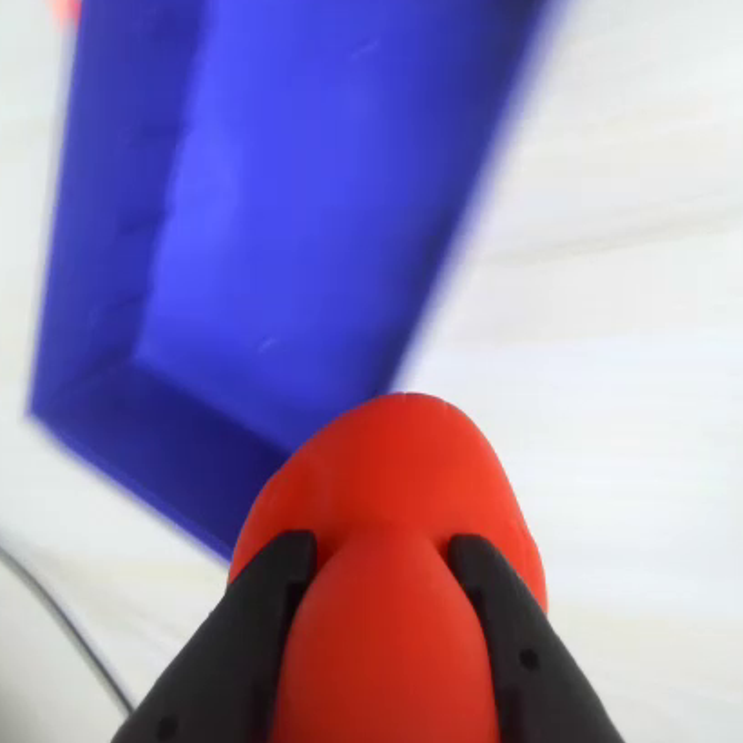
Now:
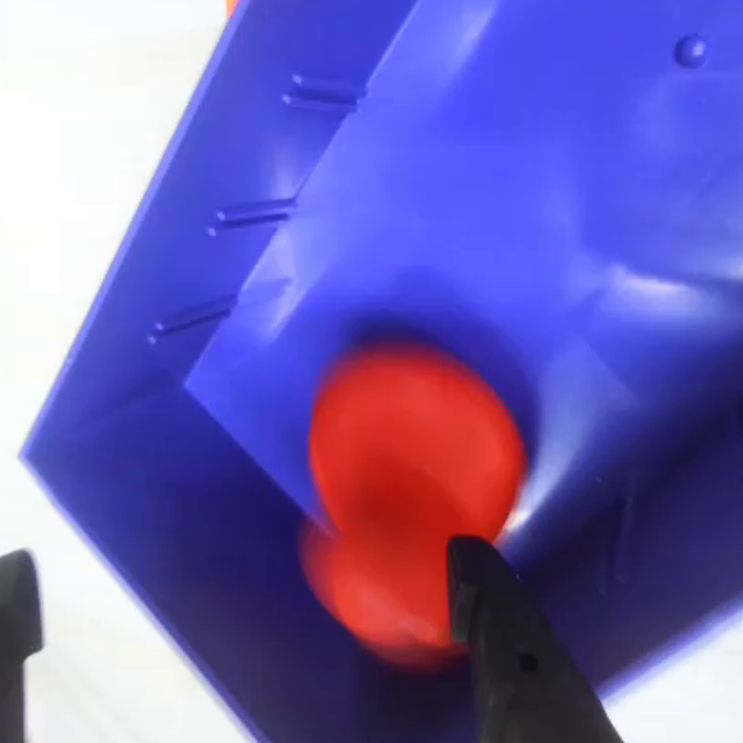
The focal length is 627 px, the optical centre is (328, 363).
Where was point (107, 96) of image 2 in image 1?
[15, 189]
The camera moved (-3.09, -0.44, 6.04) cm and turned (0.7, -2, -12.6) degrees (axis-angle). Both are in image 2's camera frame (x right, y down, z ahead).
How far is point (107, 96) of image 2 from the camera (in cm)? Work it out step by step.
In image 1: (15, 189)
Lens distortion: small
With the camera's turn undone = (15, 189) rotated by (-0.7, 2, 12.6) degrees = (86, 139)
Disparity in y = 139 - 96 = 43 px
Pixels from centre = 139 - 363 = -224 px
Depth = (focal length * move down - pixels from centre * move ahead) / disparity = (627 * (-0.44) - (-224) * 6.04) / 43 = (-275.88 - (-1352.96)) / 43 = 1077.08 / 43 = 25.0 cm
